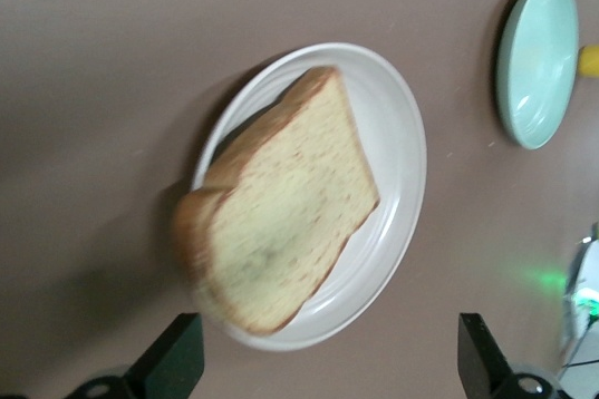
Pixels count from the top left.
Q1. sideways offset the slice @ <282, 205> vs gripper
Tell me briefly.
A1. 3.3 cm left to line up with the slice @ <282, 205>.

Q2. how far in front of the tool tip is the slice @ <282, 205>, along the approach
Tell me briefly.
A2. Estimated 8.0 cm.

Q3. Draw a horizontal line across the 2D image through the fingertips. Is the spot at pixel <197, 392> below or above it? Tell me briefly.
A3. The spot at pixel <197, 392> appears below the fingertips in the 2D image.

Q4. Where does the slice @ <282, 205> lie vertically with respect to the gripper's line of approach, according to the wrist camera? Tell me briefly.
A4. Around 2.9 cm up, I think.

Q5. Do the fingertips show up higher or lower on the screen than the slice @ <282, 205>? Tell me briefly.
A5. The fingertips are lower in the shot.

